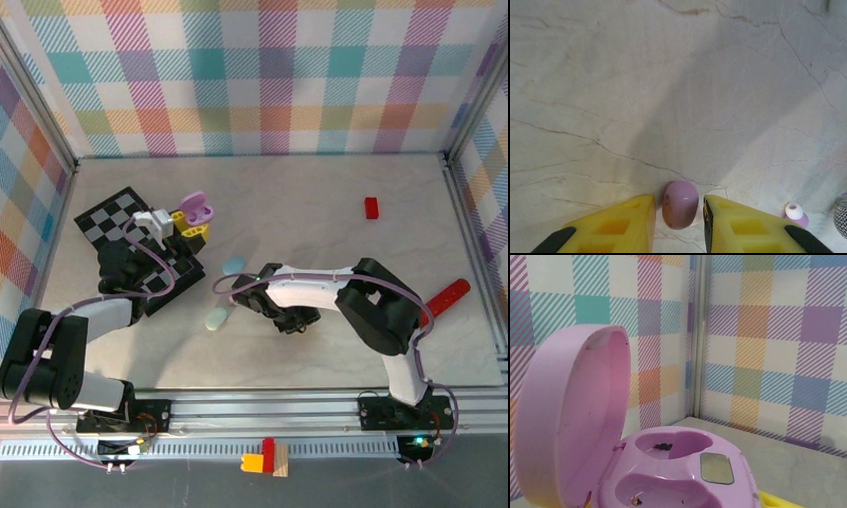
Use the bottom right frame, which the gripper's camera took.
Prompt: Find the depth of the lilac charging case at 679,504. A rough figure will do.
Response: ~7 cm.

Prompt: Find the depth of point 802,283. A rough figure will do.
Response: ~74 cm.

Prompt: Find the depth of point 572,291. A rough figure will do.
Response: ~55 cm.

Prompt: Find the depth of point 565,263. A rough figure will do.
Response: ~53 cm.

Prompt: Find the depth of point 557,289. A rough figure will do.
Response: ~53 cm.

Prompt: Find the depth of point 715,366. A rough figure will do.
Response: ~92 cm.

